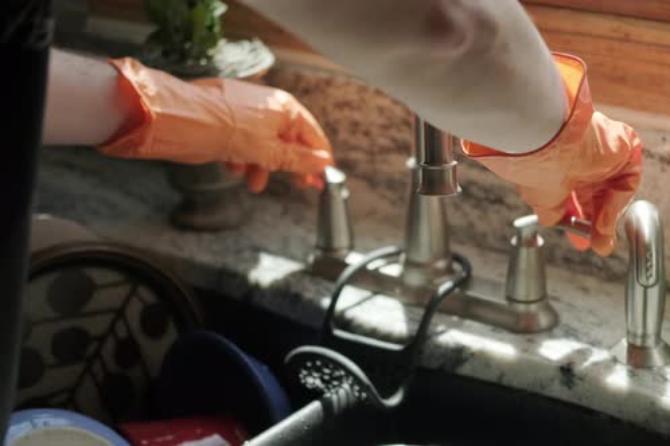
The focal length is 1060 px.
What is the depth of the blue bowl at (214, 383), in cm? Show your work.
Edges: (154, 402), (290, 403)
Physical size ~ 12.8 cm
Size in pixels = sqrt((290 - 154)**2 + (403 - 402)**2) = 136 px
Distance = focal length * physical size / size in pixels = 1060 * 12.8 / 136 = 99.8 cm
